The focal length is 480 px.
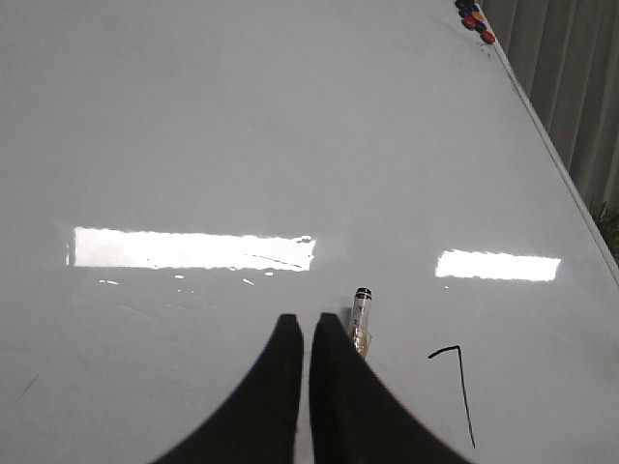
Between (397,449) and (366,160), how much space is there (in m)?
0.50

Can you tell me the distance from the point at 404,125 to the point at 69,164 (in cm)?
40.8

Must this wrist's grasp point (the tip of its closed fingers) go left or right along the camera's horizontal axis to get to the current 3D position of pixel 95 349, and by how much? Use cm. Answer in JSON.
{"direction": "left", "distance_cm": 14.3}

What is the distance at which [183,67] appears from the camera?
491 mm

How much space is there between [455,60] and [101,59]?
561 mm

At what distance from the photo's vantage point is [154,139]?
16.86 inches

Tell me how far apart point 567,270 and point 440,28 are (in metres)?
0.45

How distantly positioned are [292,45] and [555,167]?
464 mm

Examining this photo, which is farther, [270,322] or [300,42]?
[300,42]

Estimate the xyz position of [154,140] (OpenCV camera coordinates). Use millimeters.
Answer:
(-139, -64, 427)

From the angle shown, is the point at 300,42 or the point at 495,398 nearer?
the point at 495,398

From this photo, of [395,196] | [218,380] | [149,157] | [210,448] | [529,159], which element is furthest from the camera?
[529,159]

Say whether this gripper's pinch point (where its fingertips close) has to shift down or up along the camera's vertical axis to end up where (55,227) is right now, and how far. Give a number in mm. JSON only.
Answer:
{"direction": "up", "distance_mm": 22}

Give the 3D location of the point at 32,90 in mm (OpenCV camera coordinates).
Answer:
(-228, -101, 395)

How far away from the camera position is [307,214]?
46.9 centimetres

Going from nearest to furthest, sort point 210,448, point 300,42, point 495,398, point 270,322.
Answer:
point 210,448, point 270,322, point 495,398, point 300,42

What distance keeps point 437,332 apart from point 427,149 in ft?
0.83

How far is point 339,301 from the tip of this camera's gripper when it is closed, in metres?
0.32

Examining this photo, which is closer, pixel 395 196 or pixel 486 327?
pixel 486 327

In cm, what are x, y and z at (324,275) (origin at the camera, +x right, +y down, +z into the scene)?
(1.3, 5.8, 44.1)

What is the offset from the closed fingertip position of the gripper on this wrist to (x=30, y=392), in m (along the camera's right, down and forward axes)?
(-0.169, 0.076, 0.175)

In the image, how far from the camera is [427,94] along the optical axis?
692 mm

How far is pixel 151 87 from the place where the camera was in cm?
45.7

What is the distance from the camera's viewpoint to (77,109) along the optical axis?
0.41 metres

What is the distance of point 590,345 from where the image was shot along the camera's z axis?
0.57 meters

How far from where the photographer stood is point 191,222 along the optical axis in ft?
1.32

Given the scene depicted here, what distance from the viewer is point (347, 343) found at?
100mm
